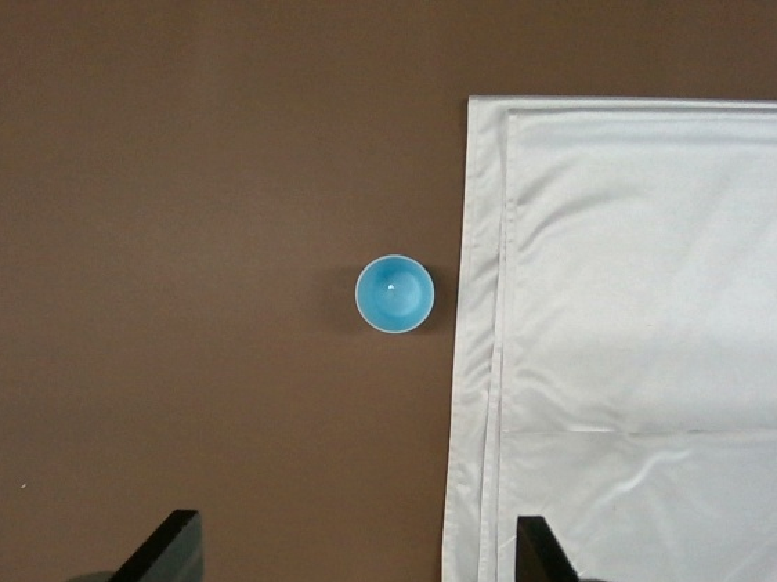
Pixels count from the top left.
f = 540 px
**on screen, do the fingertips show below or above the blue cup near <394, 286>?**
below

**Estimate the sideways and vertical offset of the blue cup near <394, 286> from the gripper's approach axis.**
right 1.0 cm; up 8.1 cm

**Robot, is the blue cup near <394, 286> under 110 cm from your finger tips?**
yes

